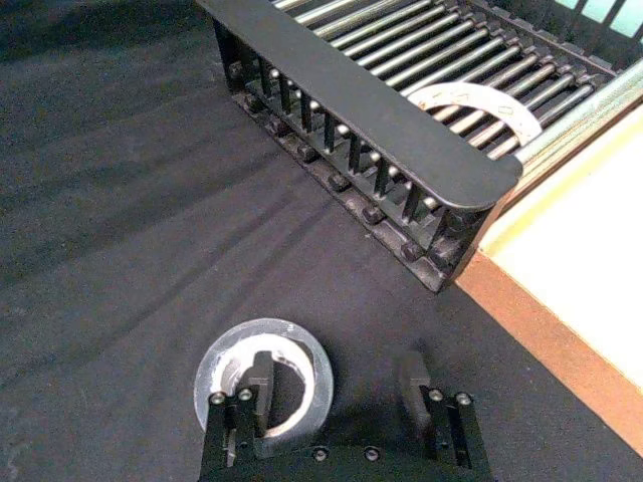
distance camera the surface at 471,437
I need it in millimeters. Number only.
144
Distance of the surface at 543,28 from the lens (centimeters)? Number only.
31.4
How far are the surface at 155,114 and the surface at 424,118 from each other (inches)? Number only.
8.7
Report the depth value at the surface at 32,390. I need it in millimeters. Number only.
193
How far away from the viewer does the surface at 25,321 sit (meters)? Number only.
0.212
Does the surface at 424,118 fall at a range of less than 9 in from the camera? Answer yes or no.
Yes.
